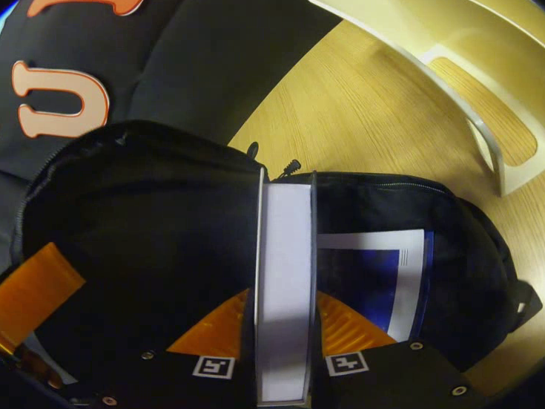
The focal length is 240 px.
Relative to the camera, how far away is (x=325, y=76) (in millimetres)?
389

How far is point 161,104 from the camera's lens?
0.513 m

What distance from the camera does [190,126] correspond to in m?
0.637

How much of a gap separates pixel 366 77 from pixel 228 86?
13.71 inches

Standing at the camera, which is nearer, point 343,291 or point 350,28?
point 343,291

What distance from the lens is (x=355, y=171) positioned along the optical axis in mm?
310

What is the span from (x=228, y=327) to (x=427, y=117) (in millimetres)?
303

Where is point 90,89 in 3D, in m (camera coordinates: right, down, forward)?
(-0.426, -0.298, 0.375)

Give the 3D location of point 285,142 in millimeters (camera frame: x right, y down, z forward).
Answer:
(25, -142, 467)

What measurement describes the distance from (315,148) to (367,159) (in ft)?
0.370

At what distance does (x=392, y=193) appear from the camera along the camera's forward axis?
8.38 inches

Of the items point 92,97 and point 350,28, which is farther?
point 92,97

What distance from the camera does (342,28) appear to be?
1.176 ft

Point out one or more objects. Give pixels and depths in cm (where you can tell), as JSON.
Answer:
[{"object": "schoolbag", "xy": [144, 218]}, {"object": "book", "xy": [282, 292], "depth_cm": 11.4}]

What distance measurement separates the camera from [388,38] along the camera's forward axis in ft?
0.352

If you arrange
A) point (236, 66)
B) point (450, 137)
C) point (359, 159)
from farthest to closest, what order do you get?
point (236, 66), point (359, 159), point (450, 137)

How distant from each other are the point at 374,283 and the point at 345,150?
21.3 cm

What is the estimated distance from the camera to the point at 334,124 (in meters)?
0.358
